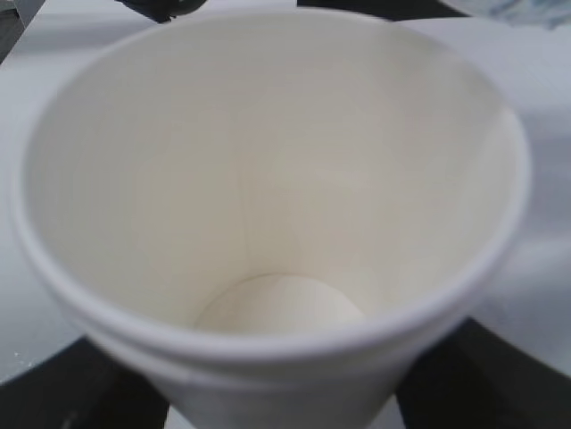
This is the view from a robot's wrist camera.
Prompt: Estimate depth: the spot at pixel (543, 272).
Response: 19.7 centimetres.

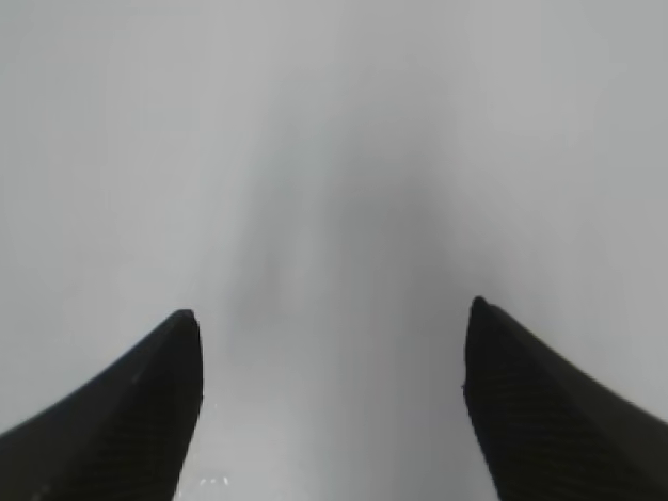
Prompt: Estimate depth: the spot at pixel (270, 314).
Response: 21.9 centimetres.

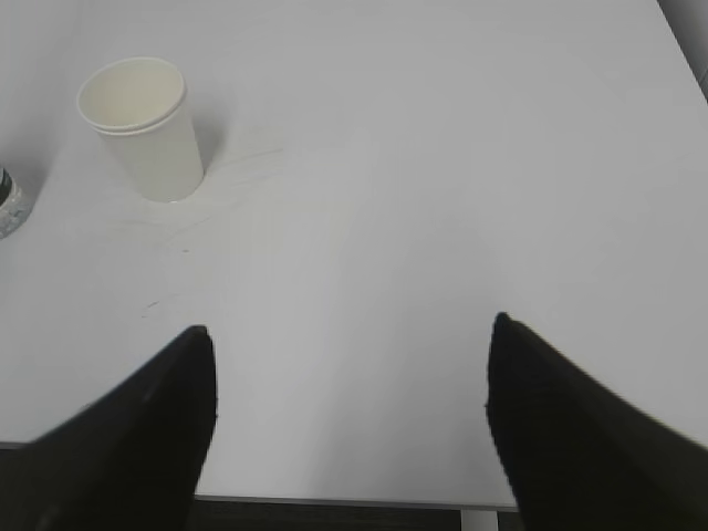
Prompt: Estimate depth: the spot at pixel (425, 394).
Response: 34.0 centimetres.

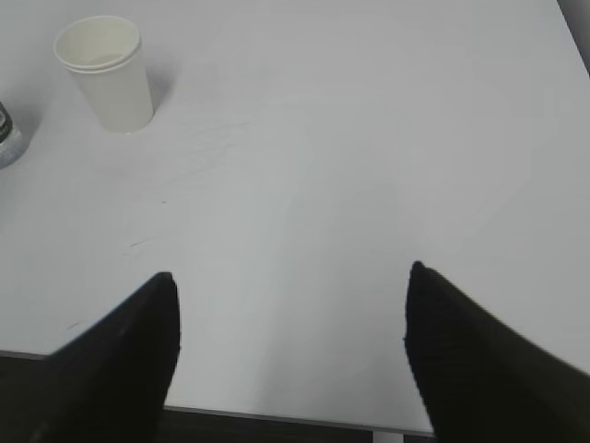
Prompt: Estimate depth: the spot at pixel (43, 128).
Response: 44.9 centimetres.

